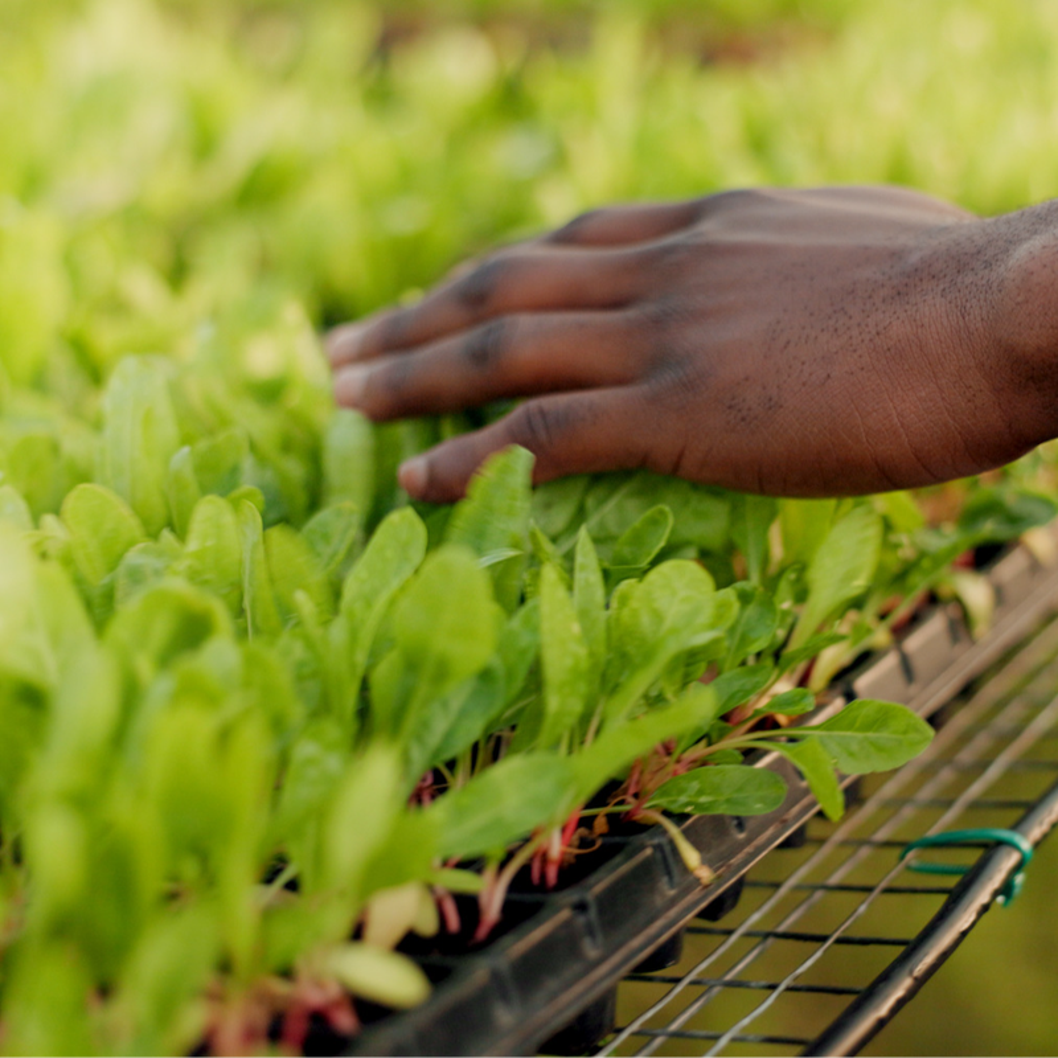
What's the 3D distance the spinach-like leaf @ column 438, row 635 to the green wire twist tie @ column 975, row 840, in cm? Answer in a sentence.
It comes to 19.7 centimeters.
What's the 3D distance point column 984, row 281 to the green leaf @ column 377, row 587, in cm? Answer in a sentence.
It comes to 20.3 centimeters.
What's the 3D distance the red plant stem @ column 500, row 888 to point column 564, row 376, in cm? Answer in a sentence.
It comes to 20.4 centimeters.
